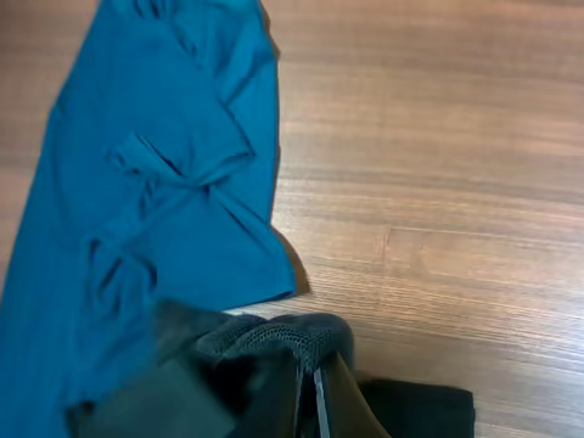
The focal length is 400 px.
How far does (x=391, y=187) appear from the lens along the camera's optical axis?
42.3 centimetres

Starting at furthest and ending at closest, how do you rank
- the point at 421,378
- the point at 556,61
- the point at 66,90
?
the point at 66,90 > the point at 556,61 > the point at 421,378

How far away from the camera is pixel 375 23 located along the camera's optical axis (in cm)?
45.4

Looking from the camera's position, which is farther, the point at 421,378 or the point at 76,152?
the point at 76,152

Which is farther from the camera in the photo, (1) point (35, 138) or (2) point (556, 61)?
(1) point (35, 138)

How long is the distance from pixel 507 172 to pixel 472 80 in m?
0.110

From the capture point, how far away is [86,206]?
0.448 meters

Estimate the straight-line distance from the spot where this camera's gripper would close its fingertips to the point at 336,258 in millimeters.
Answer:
327

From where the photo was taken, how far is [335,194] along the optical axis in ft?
1.410

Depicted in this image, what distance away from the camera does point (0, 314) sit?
453 millimetres

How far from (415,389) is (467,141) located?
266mm

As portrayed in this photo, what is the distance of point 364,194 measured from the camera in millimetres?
426

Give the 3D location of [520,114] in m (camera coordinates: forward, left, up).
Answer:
(0.417, -0.250, 0.114)

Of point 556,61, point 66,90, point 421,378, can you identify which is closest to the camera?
point 421,378

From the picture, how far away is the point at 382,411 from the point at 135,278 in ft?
0.948

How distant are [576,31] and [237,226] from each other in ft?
1.426

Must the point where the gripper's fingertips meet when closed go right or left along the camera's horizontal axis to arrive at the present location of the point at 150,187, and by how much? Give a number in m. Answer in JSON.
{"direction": "left", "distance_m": 0.156}

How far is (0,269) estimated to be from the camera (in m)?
0.466

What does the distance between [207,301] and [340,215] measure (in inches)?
6.55

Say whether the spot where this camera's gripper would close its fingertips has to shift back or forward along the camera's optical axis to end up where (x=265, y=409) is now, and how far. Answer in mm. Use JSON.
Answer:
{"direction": "back", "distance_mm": 32}

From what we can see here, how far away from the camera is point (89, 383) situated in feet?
1.382

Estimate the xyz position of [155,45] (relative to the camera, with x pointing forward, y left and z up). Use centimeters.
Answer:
(45.8, 15.6, 19.8)

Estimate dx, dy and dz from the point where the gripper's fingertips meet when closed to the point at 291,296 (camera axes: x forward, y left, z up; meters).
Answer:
(0.324, 0.004, -0.048)

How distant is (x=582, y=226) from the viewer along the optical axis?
1.284 feet

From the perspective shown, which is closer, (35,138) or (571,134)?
(571,134)

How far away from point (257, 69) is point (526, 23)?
311mm

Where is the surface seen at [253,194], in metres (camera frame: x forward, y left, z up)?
(0.432, 0.041, 0.027)
